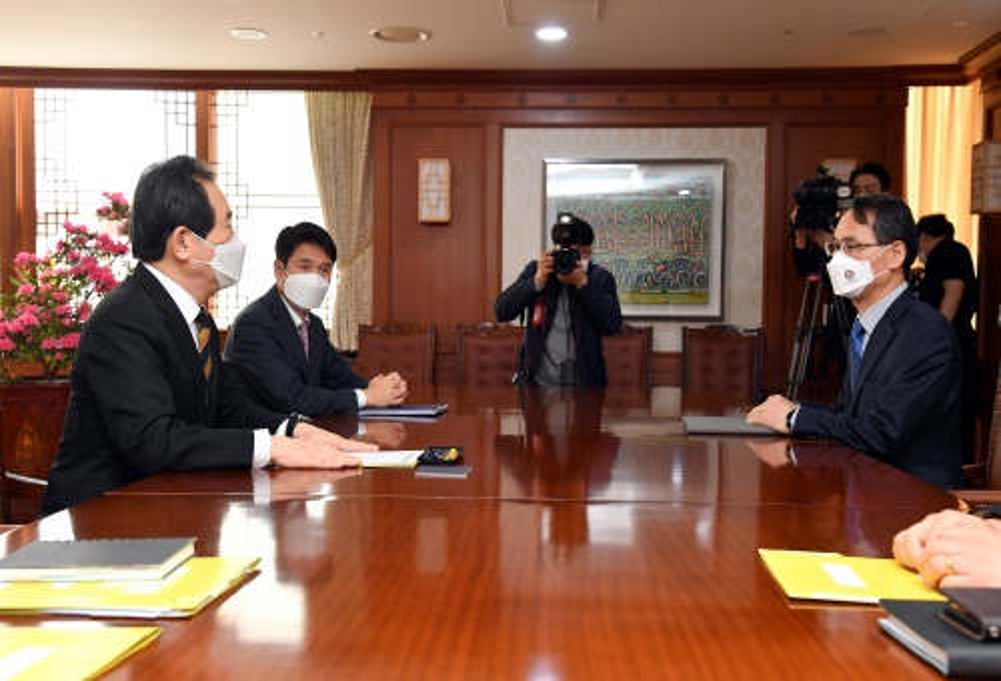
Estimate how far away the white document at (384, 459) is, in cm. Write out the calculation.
Edge pixels: (352, 454), (423, 452)
True size ≈ 15.9 cm
Apparent size = √((423 − 352)² + (454 − 452)²) = 71 px
Focal length ≈ 970 px
Depth = focal length × true size / apparent size = 970 × 15.9 / 71 = 217.2 cm
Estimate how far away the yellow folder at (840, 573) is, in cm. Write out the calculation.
Edge pixels: (774, 581), (938, 592)
True size ≈ 21.3 cm
Apparent size = √((938 − 774)² + (592 − 581)²) = 164 px
Depth = focal length × true size / apparent size = 970 × 21.3 / 164 = 126.0 cm
